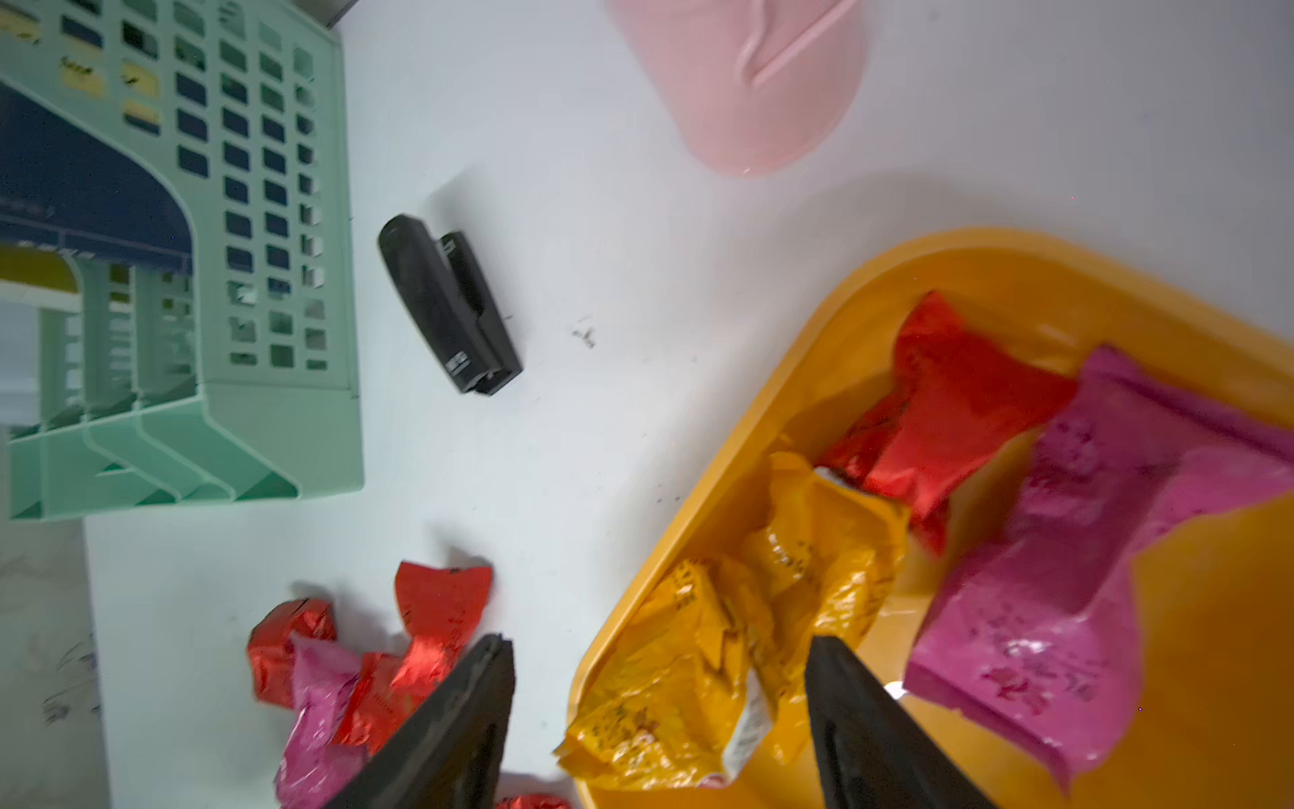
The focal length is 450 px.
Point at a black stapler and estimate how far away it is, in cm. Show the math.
Position in the image: (433, 267)
Opposite edges: (413, 320), (485, 285)
Apparent span = √((485 − 413)² + (320 − 285)²) = 80 px
True span ≈ 4.6 cm
Depth = focal length × true span / apparent span = 450 × 4.6 / 80 = 25.9 cm
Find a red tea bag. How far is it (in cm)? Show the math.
Position in the image: (968, 397)
Opposite edges: (882, 495), (998, 347)
Apparent span = √((998 − 882)² + (495 − 347)²) = 188 px
True span ≈ 6.2 cm
Depth = focal length × true span / apparent span = 450 × 6.2 / 188 = 14.8 cm
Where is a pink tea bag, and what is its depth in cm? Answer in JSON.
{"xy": [1026, 652], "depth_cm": 13.2}
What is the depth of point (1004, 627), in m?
0.14
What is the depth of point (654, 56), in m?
0.15
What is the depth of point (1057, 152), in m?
0.17
